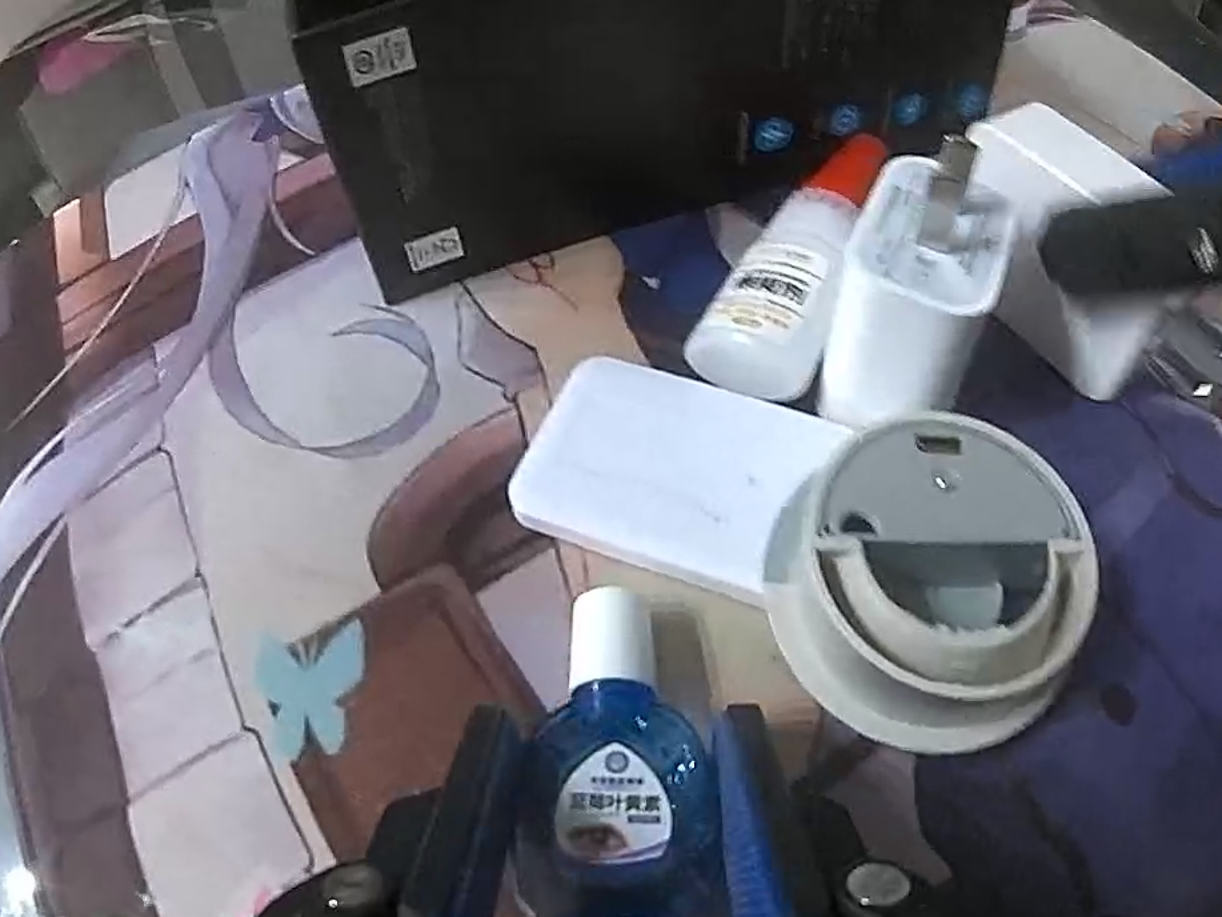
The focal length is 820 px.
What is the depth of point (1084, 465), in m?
0.151
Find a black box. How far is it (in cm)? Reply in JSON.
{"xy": [557, 44], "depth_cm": 14.2}
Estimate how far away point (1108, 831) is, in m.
0.115
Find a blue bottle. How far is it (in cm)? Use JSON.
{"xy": [617, 808], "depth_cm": 10.5}
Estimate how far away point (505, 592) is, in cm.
14.5
